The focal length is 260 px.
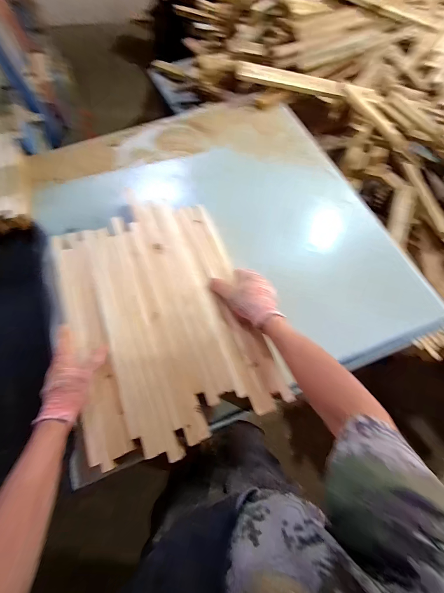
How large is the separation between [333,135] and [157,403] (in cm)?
110.6

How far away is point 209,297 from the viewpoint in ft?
1.794

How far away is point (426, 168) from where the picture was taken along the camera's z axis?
107.1cm

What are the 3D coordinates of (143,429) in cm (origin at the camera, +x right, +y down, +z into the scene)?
(-13.9, 23.7, 46.0)

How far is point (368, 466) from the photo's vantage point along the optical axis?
0.888ft

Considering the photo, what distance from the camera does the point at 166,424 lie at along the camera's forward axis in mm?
459

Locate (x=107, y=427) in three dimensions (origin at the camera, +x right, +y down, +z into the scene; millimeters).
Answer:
(-204, 233, 463)

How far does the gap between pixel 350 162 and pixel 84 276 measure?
3.484 feet

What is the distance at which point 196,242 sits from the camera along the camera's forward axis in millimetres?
605

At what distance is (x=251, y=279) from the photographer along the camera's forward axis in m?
0.537

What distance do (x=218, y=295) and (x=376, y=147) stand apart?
1.025 m

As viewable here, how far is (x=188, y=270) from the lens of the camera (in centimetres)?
57.7

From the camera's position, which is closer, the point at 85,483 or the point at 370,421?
the point at 370,421

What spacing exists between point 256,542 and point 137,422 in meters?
0.288

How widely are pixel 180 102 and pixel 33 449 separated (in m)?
1.448

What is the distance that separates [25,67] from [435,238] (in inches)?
59.54

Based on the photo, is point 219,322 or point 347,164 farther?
point 347,164

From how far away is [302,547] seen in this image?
0.228 meters

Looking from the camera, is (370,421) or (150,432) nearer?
(370,421)

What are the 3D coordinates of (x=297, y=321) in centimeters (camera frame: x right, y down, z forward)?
(18.7, 6.2, 64.2)

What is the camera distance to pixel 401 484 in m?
0.248

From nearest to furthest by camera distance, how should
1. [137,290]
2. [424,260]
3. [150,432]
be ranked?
[150,432] < [137,290] < [424,260]

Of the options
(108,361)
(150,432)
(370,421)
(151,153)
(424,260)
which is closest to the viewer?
(370,421)
